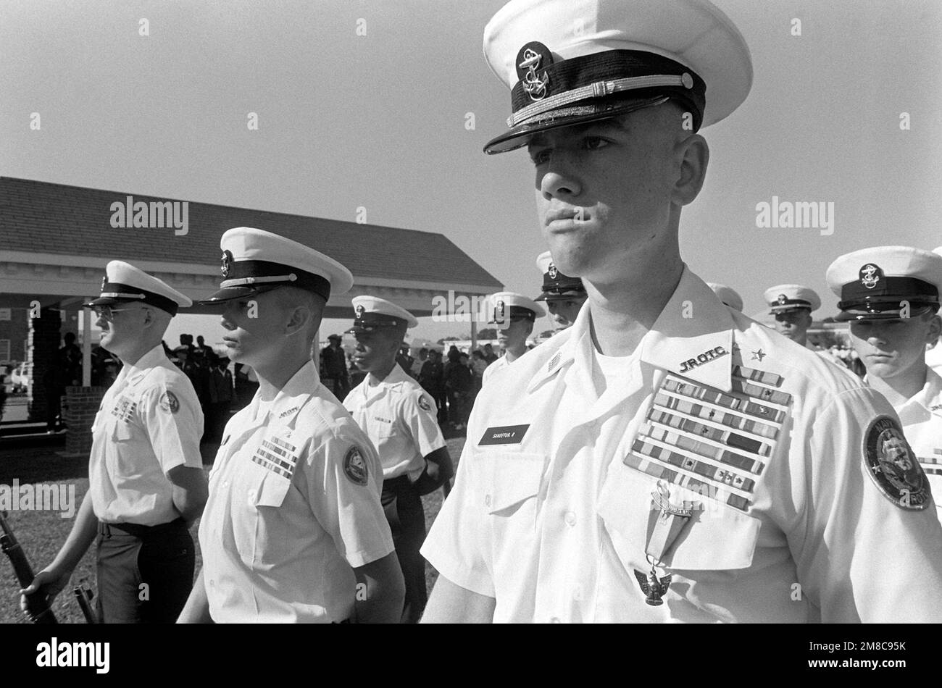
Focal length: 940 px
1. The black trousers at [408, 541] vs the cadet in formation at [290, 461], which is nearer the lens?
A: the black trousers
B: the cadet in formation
B
